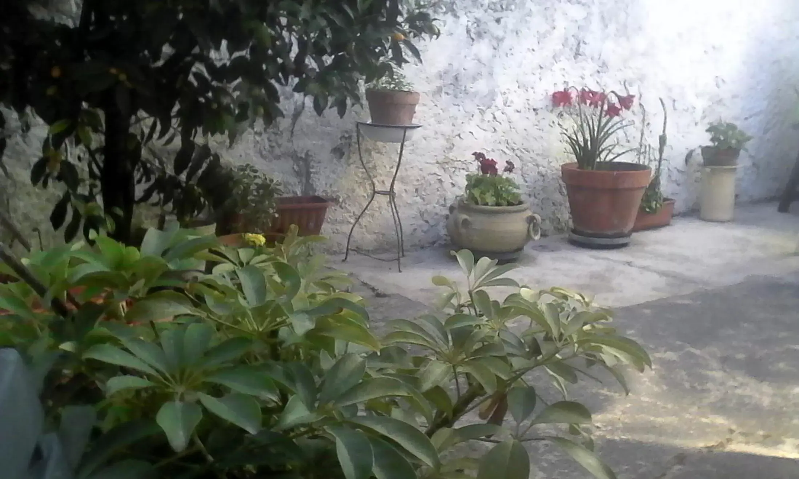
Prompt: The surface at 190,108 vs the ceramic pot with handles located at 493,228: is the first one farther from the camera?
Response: no

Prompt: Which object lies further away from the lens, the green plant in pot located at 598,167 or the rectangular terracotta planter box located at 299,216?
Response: The green plant in pot.

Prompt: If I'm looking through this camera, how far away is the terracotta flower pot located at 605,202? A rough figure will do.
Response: It's about 4.8 meters away.

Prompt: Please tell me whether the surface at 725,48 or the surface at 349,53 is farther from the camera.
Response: The more distant is the surface at 725,48.

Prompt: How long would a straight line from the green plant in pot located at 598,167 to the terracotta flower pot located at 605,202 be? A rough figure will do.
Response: Estimated: 0.3 meters.

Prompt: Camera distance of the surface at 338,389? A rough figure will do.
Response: About 2.0 meters from the camera.

